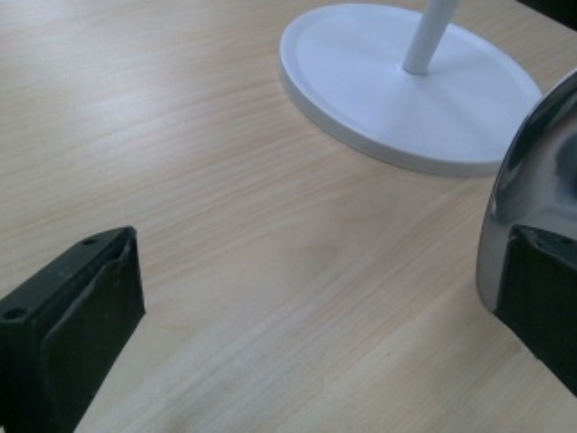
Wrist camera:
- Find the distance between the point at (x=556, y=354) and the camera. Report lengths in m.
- 0.079 m from the camera.
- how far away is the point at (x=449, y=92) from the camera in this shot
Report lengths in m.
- Its depth is about 0.292 m.
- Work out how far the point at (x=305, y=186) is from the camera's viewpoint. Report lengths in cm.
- Close to 22.4 cm.
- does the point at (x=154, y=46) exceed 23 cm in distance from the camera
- Yes
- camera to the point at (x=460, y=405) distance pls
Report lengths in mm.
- About 162 mm.
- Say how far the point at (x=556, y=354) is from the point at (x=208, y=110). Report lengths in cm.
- About 22.5 cm, straight-line.
